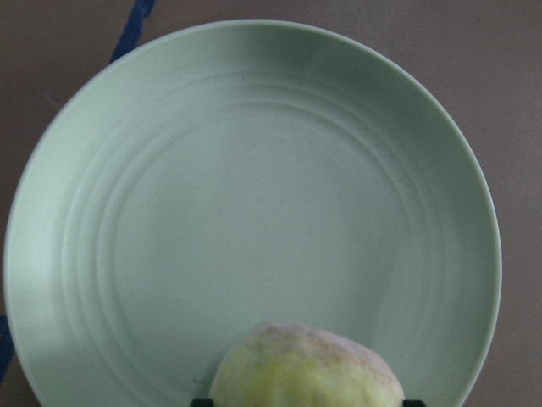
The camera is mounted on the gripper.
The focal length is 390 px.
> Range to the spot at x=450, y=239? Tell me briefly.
The distance from the camera to the spot at x=450, y=239 is 195 mm.
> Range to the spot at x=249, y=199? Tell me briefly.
The distance from the camera to the spot at x=249, y=199 is 203 mm.
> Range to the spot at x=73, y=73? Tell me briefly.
The distance from the camera to the spot at x=73, y=73 is 210 mm.
